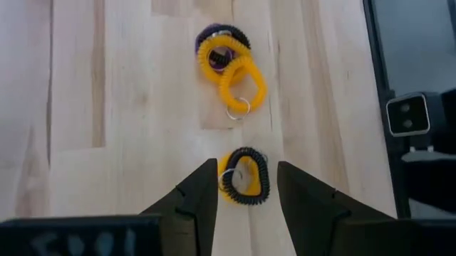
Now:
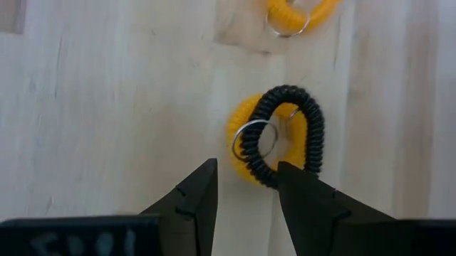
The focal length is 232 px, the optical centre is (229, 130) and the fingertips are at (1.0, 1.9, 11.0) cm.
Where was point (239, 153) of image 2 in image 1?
[223, 187]
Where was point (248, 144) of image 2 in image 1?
[226, 183]
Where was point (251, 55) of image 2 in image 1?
[221, 131]
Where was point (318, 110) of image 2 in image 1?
[261, 158]
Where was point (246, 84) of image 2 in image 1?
[221, 148]
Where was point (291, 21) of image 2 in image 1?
[241, 109]
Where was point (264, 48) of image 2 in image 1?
[228, 126]
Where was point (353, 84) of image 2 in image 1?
[285, 134]
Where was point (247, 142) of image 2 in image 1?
[226, 181]
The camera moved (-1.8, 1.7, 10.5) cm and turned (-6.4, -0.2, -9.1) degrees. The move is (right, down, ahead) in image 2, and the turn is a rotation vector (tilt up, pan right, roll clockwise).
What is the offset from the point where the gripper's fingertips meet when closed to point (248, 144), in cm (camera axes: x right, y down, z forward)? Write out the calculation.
Same point in image 1: (226, 183)
Lens distortion: small
With the camera's turn undone = (226, 183) rotated by (6.4, 0.2, 9.1) degrees = (221, 155)
Disparity in x = 221 - 248 = -27 px
Pixels from centre = 221 - 229 = -8 px
Depth = (focal length * move right - pixels from centre * move ahead) / disparity = (232 * (-1.8) - (-8) * 10.5) / (-27) = (-417.6 - (-84)) / (-27) = -333.6 / (-27) = 12.4 cm
Right of the camera = (x - centre x) * depth / focal length = (248 - 229) * 12.4 / 232 = 1.0 cm
Down from the camera = (y - centre y) * depth / focal length = (144 - 130) * 12.4 / 232 = 0.7 cm
Offset = (right, down, depth) - fingertips = (1.0, 0.7, 12.4) - (1.0, 1.9, 11.0) = (0.0, -1.2, 1.4) cm
Is that point where the fingertips would close? no
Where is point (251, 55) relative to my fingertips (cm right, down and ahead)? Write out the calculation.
Same point in image 1: (221, 131)
Lens distortion: small
With the camera's turn undone = (221, 131) rotated by (6.4, 0.2, 9.1) degrees = (224, 104)
Disparity in y = 104 - 55 = 49 px
Pixels from centre = 104 - 130 = -26 px
Depth = (focal length * move down - pixels from centre * move ahead) / disparity = (232 * 1.7 - (-26) * 10.5) / 49 = (394.4 - (-273)) / 49 = 667.4 / 49 = 13.6 cm
Right of the camera = (x - centre x) * depth / focal length = (251 - 229) * 13.6 / 232 = 1.3 cm
Down from the camera = (y - centre y) * depth / focal length = (55 - 130) * 13.6 / 232 = -4.4 cm
Offset = (right, down, depth) - fingertips = (1.3, -4.4, 13.6) - (1.0, 1.9, 11.0) = (0.3, -6.3, 2.6) cm
Is that point where the fingertips would close? no
